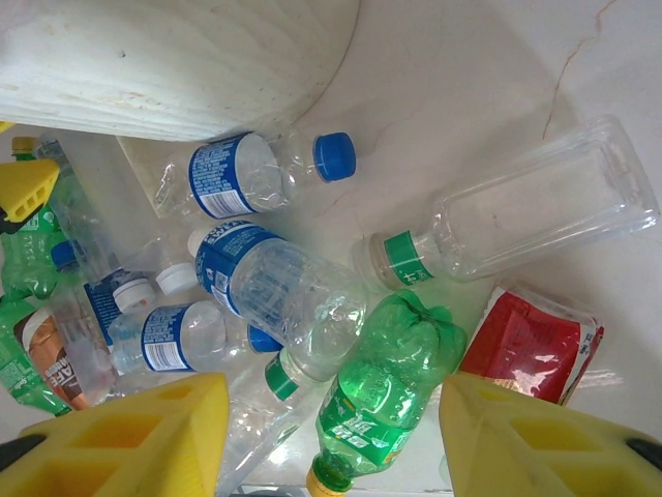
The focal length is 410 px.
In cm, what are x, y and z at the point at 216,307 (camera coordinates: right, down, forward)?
(-9.1, 4.7, 32.8)

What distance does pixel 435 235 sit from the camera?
0.766ft

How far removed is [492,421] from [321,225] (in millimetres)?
248

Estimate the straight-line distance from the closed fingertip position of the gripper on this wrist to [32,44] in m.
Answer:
0.139

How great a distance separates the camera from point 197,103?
0.708ft

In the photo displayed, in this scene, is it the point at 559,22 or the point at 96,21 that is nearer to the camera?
the point at 96,21

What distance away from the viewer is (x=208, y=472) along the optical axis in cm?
8.2

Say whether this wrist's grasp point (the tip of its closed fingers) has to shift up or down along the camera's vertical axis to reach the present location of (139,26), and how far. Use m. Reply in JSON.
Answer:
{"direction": "up", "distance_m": 0.115}

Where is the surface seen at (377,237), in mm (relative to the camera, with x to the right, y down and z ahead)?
(31, -7, 267)

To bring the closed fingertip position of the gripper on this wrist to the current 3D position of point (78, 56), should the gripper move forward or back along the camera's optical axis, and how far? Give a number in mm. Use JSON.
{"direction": "forward", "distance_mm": 50}

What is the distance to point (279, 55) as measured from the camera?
221mm

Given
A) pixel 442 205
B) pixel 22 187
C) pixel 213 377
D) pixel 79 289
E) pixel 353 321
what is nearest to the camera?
pixel 213 377

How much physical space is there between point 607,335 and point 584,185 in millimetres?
90

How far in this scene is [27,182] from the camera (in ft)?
1.093

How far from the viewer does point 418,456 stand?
0.295 meters

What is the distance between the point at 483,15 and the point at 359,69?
8.6 cm

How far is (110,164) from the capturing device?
1.250ft

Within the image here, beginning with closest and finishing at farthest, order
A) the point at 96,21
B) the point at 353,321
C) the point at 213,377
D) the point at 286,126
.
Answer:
the point at 213,377 < the point at 96,21 < the point at 353,321 < the point at 286,126

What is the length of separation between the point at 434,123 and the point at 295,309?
0.153m

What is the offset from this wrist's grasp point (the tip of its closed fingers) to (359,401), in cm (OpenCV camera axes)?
(1.7, 5.9, 15.3)

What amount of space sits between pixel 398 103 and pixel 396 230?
88mm

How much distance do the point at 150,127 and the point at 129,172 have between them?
187 millimetres

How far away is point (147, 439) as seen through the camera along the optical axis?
0.064 meters

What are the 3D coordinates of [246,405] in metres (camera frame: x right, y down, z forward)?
(-0.059, 0.112, 0.290)

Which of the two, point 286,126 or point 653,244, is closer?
point 653,244

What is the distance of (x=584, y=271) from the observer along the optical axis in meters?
0.242

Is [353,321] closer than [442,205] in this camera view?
No
